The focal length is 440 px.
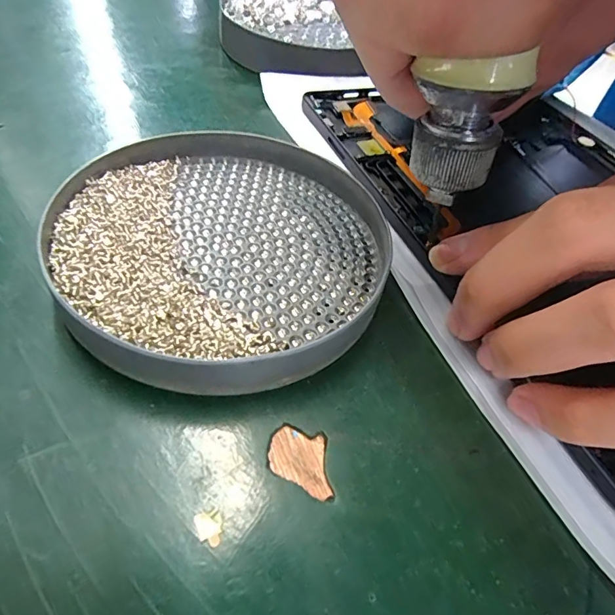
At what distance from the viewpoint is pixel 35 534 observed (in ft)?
0.334

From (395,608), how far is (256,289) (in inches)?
3.78

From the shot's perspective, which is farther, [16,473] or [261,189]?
[261,189]

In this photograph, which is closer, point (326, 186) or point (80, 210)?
point (80, 210)

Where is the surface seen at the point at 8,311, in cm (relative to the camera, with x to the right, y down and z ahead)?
(-9.4, 0.1, 14.0)

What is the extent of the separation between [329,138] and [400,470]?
166 mm

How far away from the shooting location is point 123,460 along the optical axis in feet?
0.378

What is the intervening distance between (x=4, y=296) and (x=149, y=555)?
0.095 m

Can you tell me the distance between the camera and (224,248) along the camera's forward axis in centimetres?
16.0

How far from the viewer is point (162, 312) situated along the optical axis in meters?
0.133

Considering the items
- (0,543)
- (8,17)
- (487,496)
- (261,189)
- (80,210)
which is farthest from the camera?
(8,17)

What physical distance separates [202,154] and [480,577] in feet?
0.590

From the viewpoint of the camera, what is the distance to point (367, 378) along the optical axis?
0.465ft

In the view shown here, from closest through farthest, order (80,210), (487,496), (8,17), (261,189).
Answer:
(487,496) → (80,210) → (261,189) → (8,17)

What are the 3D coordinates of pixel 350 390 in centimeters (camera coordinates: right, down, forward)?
(1.3, 2.6, 13.8)

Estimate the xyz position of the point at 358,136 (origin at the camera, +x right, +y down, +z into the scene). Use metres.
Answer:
(0.026, -0.089, 0.231)

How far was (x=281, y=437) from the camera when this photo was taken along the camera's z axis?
0.126m

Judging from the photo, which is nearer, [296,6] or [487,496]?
[487,496]

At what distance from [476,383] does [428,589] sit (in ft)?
0.209

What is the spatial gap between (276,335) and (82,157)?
132 millimetres

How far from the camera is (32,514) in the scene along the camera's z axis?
0.342 feet

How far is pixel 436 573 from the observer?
108 millimetres

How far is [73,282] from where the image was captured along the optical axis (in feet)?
0.442
